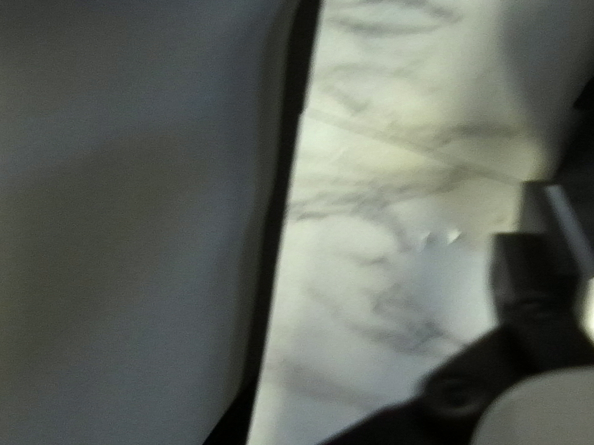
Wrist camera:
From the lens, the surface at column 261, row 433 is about 48 cm away.
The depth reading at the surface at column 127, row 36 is 23 cm.
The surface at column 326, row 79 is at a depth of 32 cm.
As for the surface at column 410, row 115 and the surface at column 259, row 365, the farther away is the surface at column 259, row 365.
